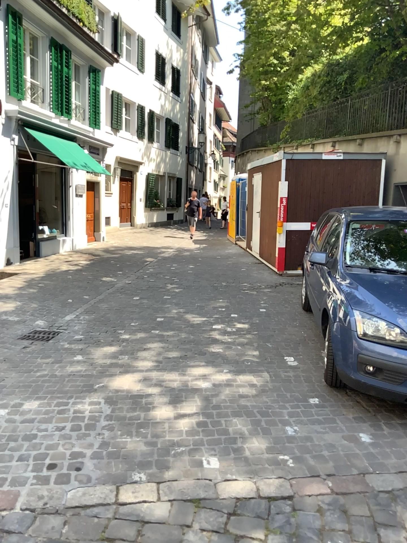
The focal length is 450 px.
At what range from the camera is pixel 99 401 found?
3.40m

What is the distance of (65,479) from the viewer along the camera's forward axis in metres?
2.46

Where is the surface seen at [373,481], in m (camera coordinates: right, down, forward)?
(0.95, 1.19, 2.53)

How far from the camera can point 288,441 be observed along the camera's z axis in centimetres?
291

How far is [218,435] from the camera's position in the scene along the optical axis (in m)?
2.95

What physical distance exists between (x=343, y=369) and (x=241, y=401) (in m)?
0.79

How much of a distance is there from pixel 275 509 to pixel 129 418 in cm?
125

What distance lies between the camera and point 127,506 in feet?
7.41

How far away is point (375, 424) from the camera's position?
10.3ft

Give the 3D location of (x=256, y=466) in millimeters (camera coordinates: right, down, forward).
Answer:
(304, 1149, 2633)

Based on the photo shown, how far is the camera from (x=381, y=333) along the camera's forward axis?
325 centimetres

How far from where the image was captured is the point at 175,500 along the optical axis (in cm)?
232

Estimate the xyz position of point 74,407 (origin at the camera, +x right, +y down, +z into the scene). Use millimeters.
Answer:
(-950, 1002, 3291)

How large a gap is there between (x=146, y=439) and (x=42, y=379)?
1.35 meters

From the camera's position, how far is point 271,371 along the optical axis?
405 cm
